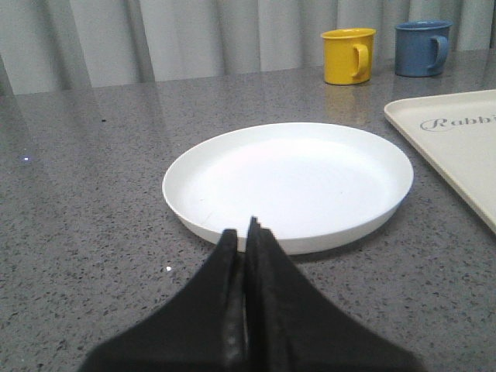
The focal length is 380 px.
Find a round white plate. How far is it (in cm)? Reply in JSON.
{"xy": [287, 181], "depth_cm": 30.8}
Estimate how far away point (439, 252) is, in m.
0.21
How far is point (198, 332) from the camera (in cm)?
6.2
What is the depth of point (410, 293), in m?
0.19
